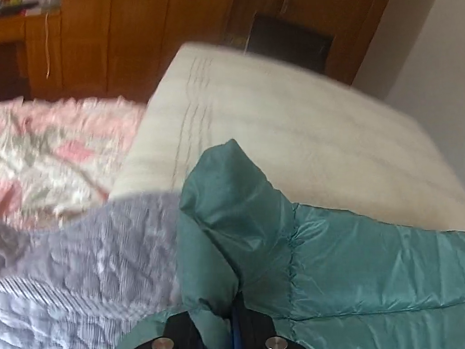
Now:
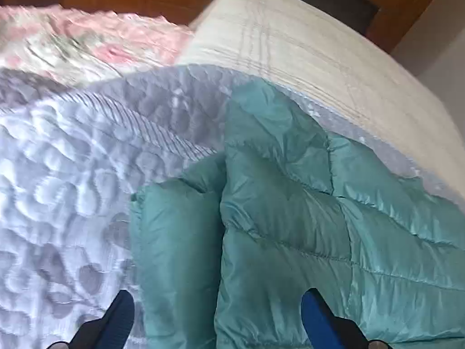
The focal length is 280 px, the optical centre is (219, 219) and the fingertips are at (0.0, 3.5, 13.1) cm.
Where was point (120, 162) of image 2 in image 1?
[62, 339]
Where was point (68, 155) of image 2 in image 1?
[15, 344]
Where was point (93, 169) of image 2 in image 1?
out of view
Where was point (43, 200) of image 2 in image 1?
out of view
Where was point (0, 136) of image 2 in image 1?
out of view
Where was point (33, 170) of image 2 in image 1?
out of view
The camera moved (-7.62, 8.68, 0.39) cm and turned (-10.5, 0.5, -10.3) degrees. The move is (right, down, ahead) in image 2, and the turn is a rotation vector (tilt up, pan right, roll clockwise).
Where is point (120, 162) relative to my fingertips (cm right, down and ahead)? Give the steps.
Same point in image 1: (62, 339)
Lens distortion: too large to triangulate
Depth ≈ 20.9 cm
Right of the camera ≈ -7.9 cm
Down from the camera ≈ -4.6 cm
Offset = (right, down, depth) - fingertips = (-7.9, -4.6, 20.9) - (0.0, 3.5, 13.1) = (-7.9, -8.1, 7.8) cm
Is that point where the fingertips would close? no
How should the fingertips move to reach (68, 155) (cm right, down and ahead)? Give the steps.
Same point in image 1: (15, 344)
Lens distortion: too large to triangulate
Depth ≈ 17.6 cm
Right of the camera ≈ -10.9 cm
Down from the camera ≈ -4.6 cm
Offset = (right, down, depth) - fingertips = (-10.9, -4.6, 17.6) - (0.0, 3.5, 13.1) = (-10.9, -8.1, 4.5) cm
Is that point where the fingertips would close? no
